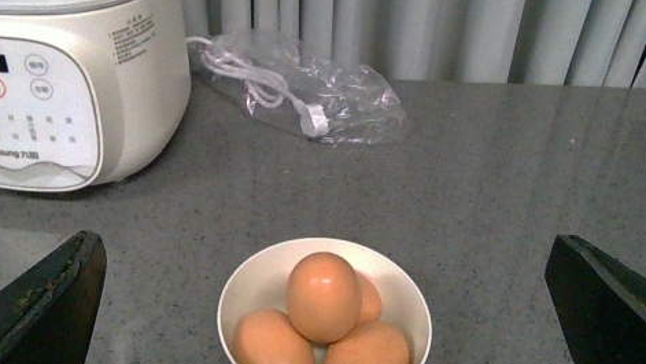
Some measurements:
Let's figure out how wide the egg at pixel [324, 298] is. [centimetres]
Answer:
4.0 cm.
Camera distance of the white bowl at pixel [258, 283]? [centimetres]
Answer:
34.0 cm.
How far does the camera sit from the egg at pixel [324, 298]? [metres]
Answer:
0.280 m.
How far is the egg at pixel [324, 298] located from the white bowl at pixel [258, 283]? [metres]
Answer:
0.070 m.
